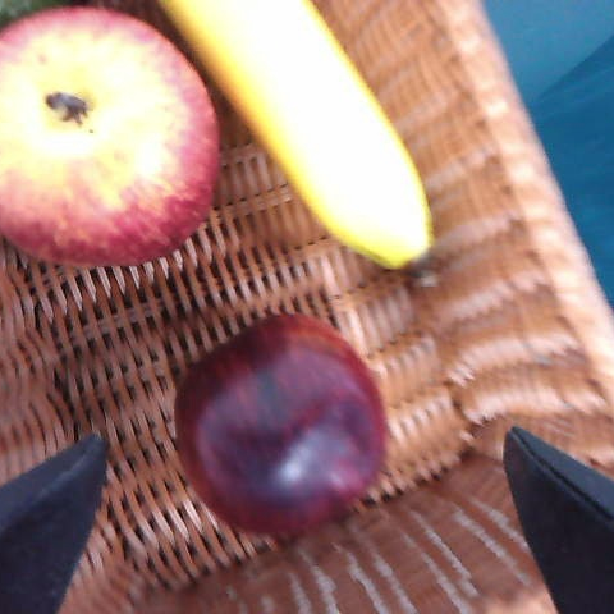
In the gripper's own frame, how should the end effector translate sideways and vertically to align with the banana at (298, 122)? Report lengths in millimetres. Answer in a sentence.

Aligning the claw with the banana at (298, 122) in the end effector's frame takes 4 millimetres left and 62 millimetres up.

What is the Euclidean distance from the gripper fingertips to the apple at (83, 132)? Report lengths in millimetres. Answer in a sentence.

The apple at (83, 132) is located 93 millimetres from the end effector's fingertips.

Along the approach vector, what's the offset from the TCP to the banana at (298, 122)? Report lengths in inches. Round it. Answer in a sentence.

In the gripper's forward direction, the gap from the tips to the banana at (298, 122) measures 3 inches.

